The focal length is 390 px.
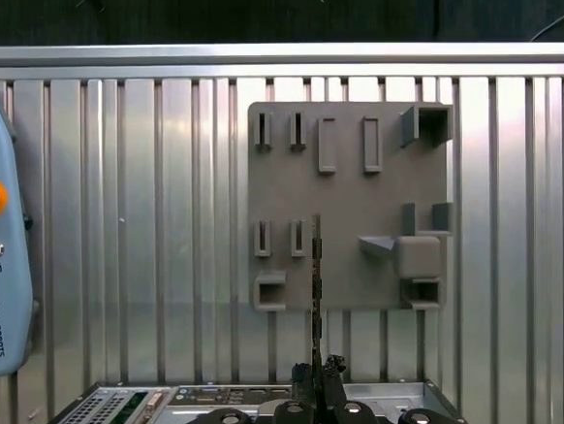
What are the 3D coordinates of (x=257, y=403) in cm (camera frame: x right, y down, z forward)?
(-2.3, 18.0, 35.8)

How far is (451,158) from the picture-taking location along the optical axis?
0.40 m

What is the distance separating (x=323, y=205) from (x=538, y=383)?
0.30 metres

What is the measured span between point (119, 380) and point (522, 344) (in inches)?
16.98

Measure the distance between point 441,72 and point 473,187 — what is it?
127 millimetres

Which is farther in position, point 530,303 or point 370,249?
point 530,303

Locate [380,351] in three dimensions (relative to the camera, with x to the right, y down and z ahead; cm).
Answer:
(10.5, 14.9, 40.4)

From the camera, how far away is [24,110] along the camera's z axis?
410 millimetres

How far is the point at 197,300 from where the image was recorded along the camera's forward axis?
15.96 inches

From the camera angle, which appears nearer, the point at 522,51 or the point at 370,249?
the point at 370,249

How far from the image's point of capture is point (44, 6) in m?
1.23

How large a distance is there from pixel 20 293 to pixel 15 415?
0.15 meters

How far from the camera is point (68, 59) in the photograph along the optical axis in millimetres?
412

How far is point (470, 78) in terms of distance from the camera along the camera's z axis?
405mm

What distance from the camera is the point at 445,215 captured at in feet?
1.20

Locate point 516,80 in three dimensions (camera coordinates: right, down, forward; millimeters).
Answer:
(251, -141, 405)

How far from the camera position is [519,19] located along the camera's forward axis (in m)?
1.22

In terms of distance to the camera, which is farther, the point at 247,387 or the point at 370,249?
the point at 247,387

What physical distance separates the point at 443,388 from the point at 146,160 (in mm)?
397

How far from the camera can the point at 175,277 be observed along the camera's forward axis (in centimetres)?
40.6

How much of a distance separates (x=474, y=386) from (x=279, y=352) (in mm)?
212
